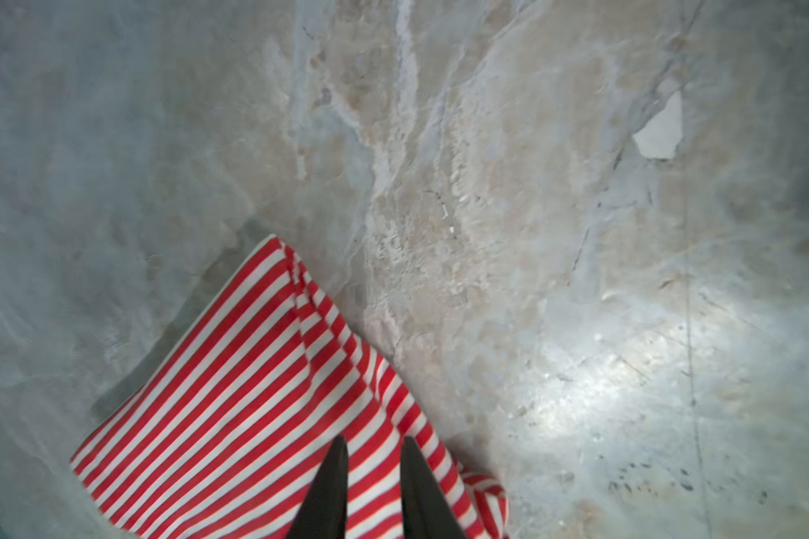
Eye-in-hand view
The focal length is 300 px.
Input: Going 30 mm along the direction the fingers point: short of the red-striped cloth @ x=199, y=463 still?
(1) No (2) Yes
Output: (2)
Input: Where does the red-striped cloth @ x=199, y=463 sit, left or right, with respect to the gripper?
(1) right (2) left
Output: (2)
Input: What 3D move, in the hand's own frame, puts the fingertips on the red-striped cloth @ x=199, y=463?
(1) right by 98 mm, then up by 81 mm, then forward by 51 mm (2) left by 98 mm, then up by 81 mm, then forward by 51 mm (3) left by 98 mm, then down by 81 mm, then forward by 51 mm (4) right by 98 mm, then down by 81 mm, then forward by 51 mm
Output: (3)
